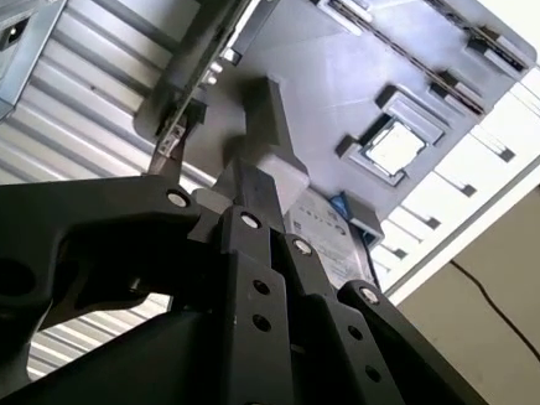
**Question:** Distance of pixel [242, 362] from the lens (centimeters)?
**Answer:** approx. 7.0 centimeters

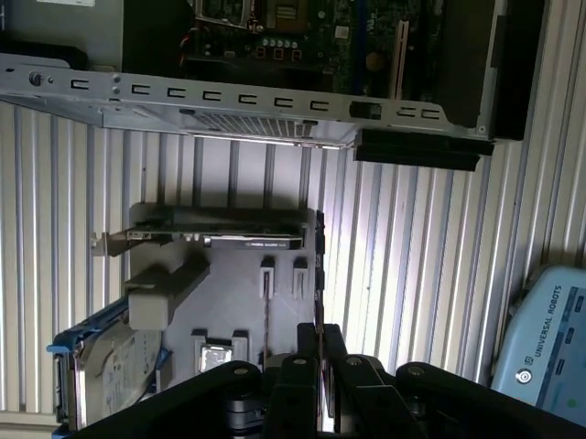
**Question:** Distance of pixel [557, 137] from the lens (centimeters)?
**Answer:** approx. 39.0 centimeters

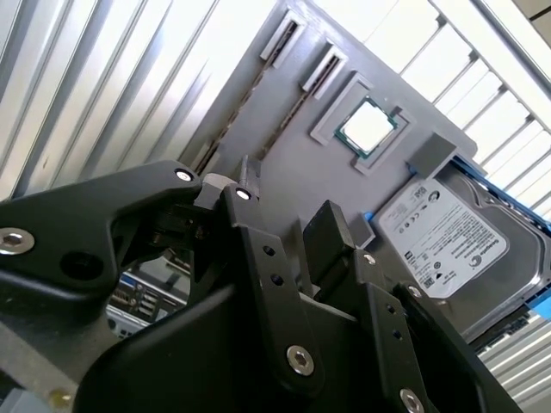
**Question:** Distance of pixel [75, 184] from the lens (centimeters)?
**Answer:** approx. 7.9 centimeters

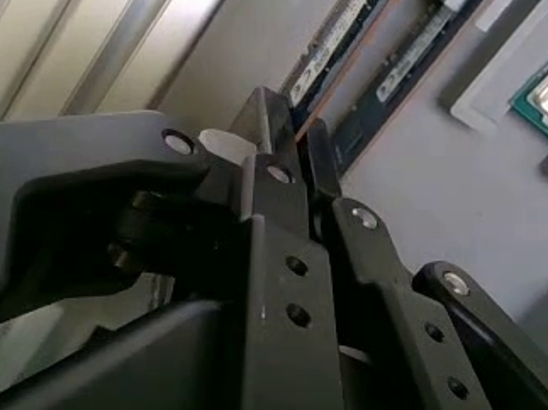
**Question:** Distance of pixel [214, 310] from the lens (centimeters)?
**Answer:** approx. 8.7 centimeters

